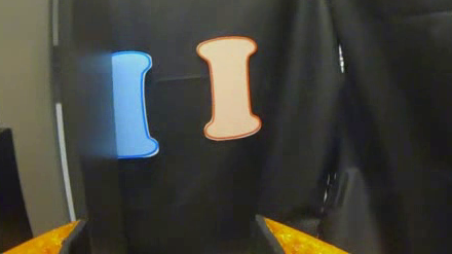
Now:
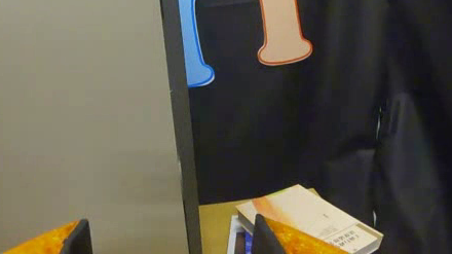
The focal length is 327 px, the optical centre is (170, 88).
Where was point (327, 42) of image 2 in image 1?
[277, 119]
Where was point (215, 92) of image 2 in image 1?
[158, 163]
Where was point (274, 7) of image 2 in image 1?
[225, 83]
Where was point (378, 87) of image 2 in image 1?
[327, 162]
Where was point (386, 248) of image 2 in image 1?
out of view
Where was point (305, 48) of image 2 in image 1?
[253, 124]
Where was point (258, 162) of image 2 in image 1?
[198, 230]
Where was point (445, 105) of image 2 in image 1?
[392, 185]
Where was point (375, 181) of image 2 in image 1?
hidden
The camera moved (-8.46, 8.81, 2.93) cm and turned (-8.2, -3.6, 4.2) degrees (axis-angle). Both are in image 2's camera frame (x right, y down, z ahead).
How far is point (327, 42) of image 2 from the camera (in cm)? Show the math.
Match in image 1: (277, 119)
Lens distortion: too large to triangulate
Estimated depth ≈ 86.0 cm
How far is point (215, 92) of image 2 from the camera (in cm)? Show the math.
Match in image 1: (158, 163)
Lens distortion: too large to triangulate
Estimated depth ≈ 82.6 cm
